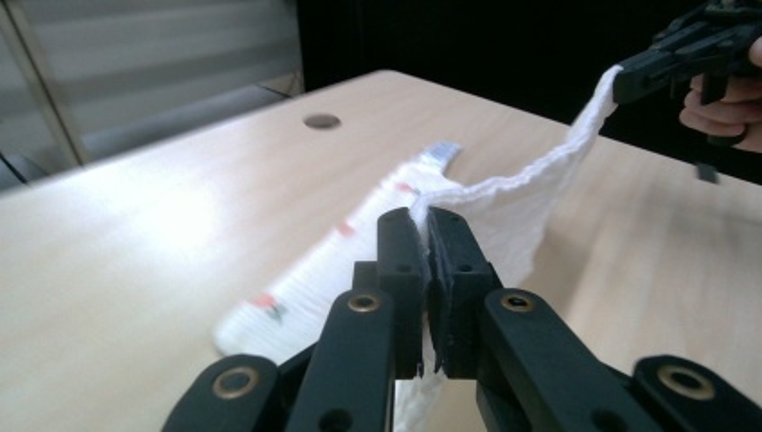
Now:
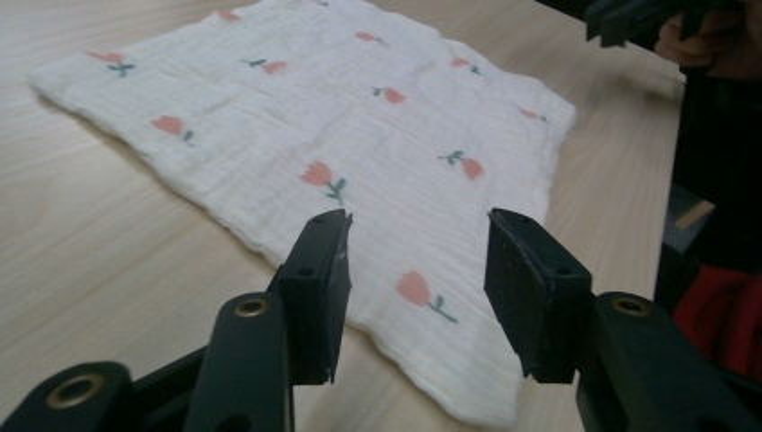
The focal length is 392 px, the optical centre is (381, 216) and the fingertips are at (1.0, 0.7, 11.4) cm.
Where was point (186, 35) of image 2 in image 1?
[317, 261]
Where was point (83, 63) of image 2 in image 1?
[249, 315]
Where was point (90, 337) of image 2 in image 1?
out of view
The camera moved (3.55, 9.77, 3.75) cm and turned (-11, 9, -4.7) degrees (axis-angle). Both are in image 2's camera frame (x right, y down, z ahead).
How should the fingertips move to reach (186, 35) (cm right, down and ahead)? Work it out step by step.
In image 1: (317, 261)
Lens distortion: small
Corrected for the turn = (317, 261) rotated by (11, -9, 4.7) degrees = (251, 177)
Parallax in y = 177 - 35 = 142 px
Pixels from centre = 177 - 216 = -39 px
Depth = (focal length * move down - pixels from centre * move ahead) / parallax = (392 * 9.77 - (-39) * 3.75) / 142 = (3829.84 - (-146.25)) / 142 = 3976.09 / 142 = 28.0 cm
Right of the camera ~ -14.1 cm
Down from the camera ~ -13.1 cm
Offset = (right, down, depth) - fingertips = (-14.1, -13.1, 28.0) - (1.0, 0.7, 11.4) = (-15.1, -13.8, 16.6) cm
Between the fingers? no
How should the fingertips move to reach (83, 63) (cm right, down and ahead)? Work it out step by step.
In image 1: (249, 315)
Lens distortion: small
Corrected for the turn = (249, 315) rotated by (11, -9, 4.7) degrees = (176, 228)
Parallax in y = 228 - 63 = 165 px
Pixels from centre = 228 - 216 = 12 px
Depth = (focal length * move down - pixels from centre * move ahead) / parallax = (392 * 9.77 - 12 * 3.75) / 165 = (3829.84 - 45) / 165 = 3784.84 / 165 = 22.9 cm
Right of the camera ~ -17.6 cm
Down from the camera ~ -9.0 cm
Offset = (right, down, depth) - fingertips = (-17.6, -9.0, 22.9) - (1.0, 0.7, 11.4) = (-18.6, -9.7, 11.5) cm
Between the fingers? no
